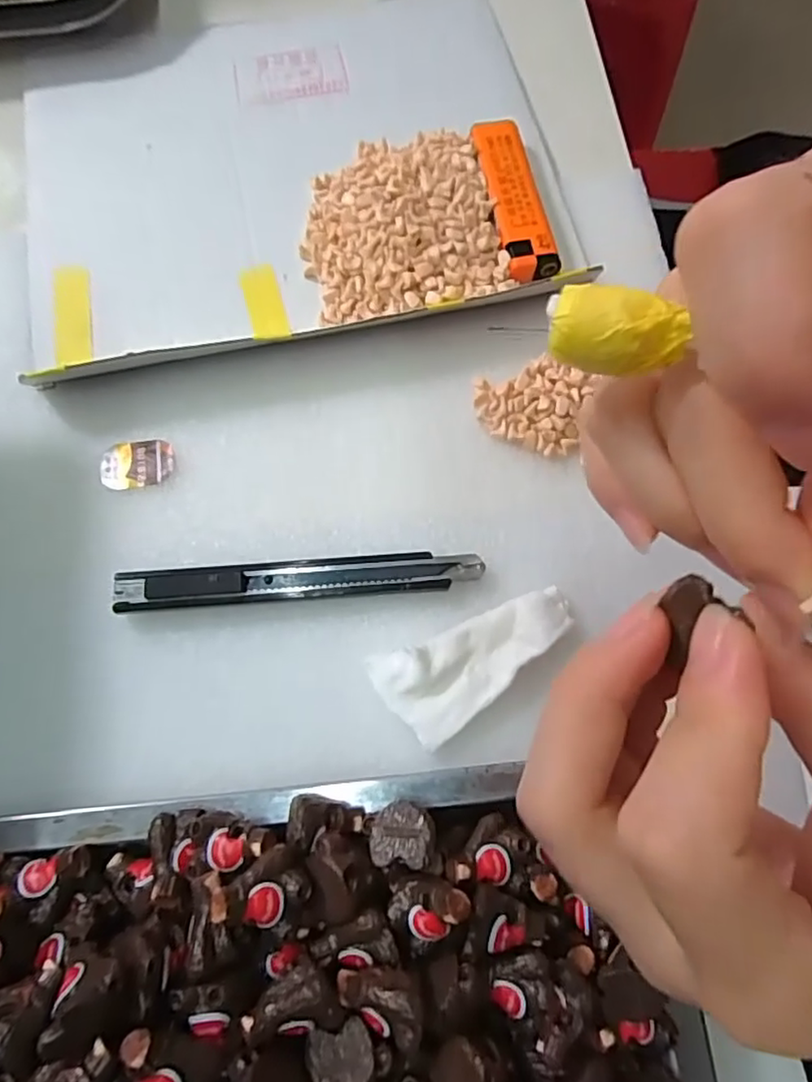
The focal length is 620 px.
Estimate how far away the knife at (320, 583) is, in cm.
23.4
